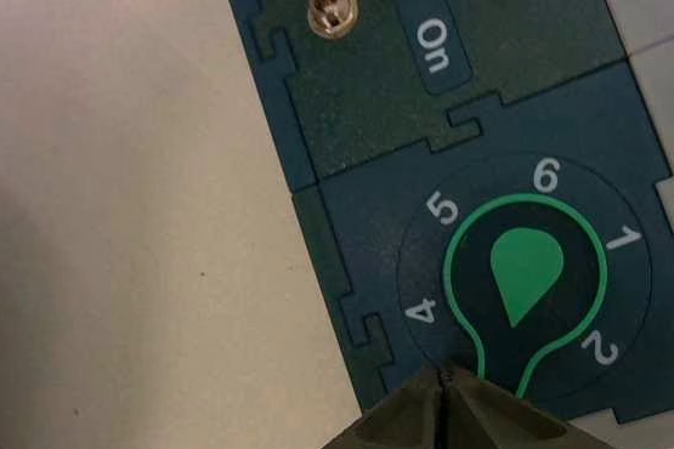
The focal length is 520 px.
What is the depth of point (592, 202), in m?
0.148
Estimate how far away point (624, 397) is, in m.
0.146
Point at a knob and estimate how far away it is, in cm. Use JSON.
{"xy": [524, 274], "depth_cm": 13.5}
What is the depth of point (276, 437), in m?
0.259
